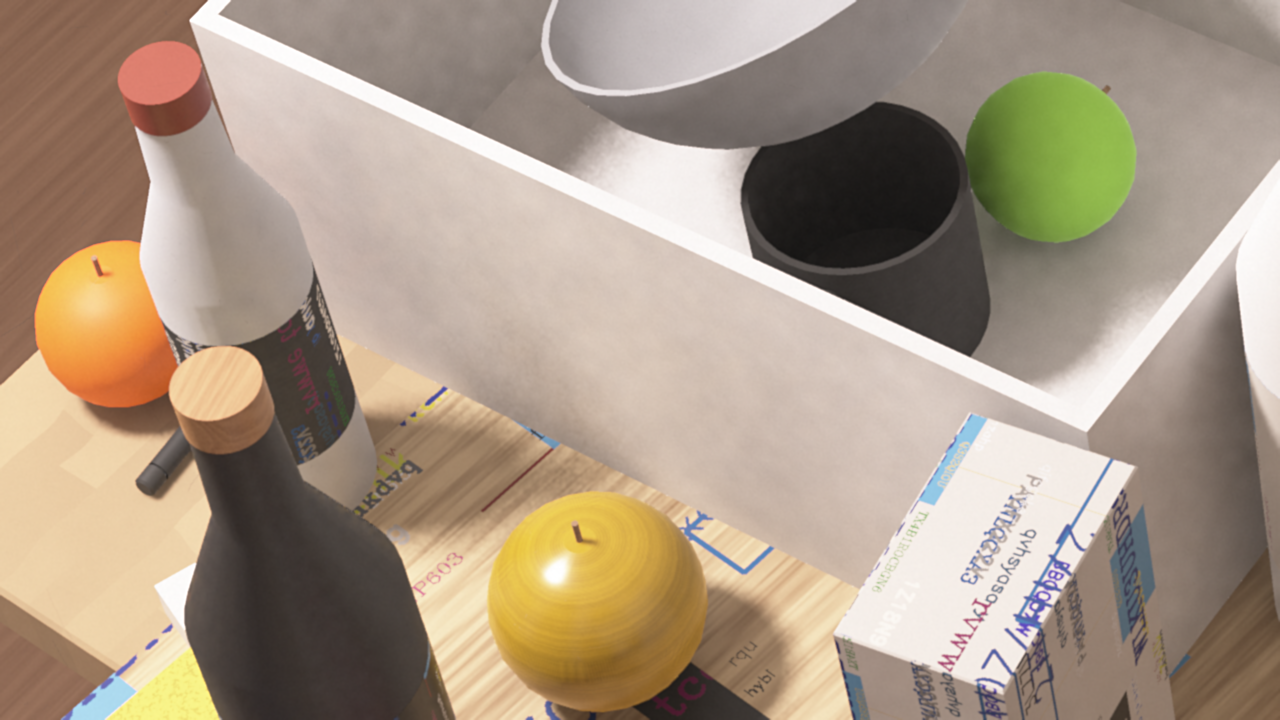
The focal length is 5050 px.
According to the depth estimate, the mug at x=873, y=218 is 6.5ft from the camera.
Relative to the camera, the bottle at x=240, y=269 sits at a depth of 6.0ft.
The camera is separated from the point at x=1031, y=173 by 6.3ft.
